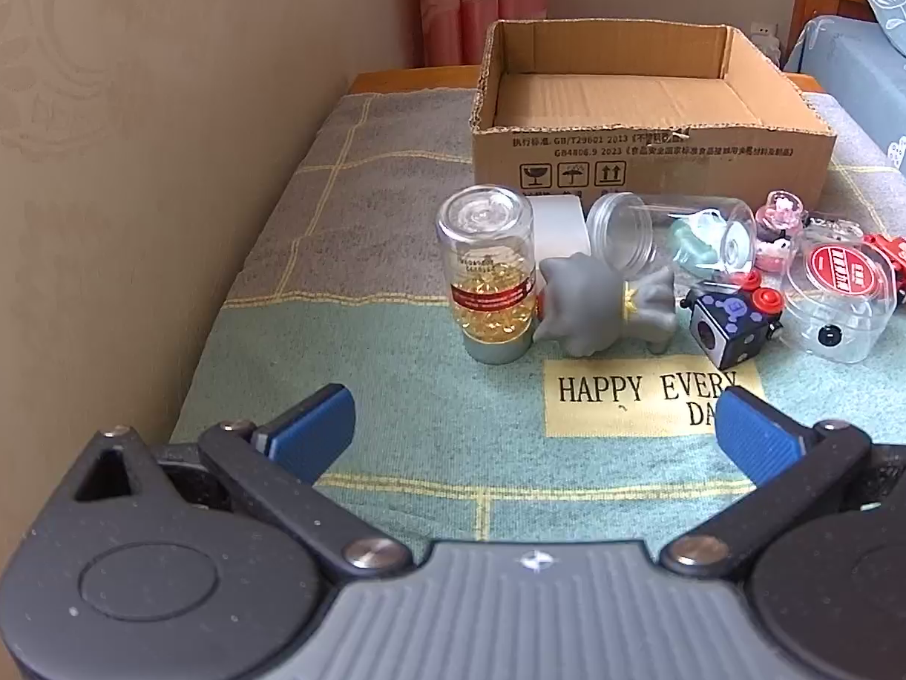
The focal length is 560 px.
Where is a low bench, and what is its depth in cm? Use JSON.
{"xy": [395, 429], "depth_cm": 26.8}
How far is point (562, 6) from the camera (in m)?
1.44
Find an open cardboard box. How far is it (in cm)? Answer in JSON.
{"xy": [647, 147], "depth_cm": 34.4}
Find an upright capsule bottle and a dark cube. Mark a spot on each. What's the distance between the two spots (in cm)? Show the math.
Upright capsule bottle: pixel (487, 273), depth: about 25.4 cm
Dark cube: pixel (729, 325), depth: about 28.2 cm
Offset across the image: about 12.8 cm
Depth offset = 28.2 - 25.4 = 2.8 cm
Straight-line distance = sqrt(offset across the image^2 + depth offset^2) = sqrt(12.8^2 + 2.8^2) = 13.1 cm
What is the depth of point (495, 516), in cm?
23.4
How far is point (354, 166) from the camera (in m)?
0.45
